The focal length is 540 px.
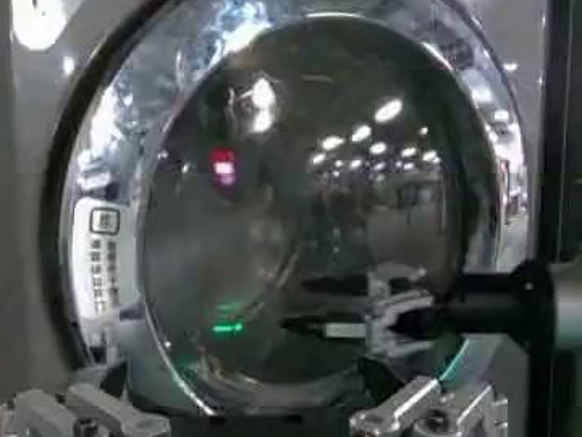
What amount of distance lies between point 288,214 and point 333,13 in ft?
0.730

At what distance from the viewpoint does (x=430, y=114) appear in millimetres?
675

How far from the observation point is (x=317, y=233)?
64.7 centimetres

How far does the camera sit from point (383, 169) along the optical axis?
26.49 inches

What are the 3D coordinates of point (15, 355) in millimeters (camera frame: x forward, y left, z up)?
(483, 268, -133)

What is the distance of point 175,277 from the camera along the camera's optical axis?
577 millimetres

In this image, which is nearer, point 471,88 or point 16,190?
point 16,190

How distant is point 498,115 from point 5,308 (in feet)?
1.957

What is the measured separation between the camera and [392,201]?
0.679m

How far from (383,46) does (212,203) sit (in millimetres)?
262

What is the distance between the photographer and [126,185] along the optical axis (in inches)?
19.33

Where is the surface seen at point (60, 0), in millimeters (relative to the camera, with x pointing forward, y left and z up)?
(464, 207, 195)

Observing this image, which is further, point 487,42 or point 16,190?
point 487,42

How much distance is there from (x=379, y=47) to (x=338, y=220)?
0.202 metres

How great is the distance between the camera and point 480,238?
70.6cm

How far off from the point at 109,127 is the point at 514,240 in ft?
1.707

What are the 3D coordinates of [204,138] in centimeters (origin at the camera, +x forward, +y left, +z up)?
(58.1, 9.6, 8.7)

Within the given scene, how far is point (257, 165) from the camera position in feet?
2.018

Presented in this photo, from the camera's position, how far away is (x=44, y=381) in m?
0.490

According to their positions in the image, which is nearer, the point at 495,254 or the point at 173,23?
the point at 173,23

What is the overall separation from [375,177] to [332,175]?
58 millimetres
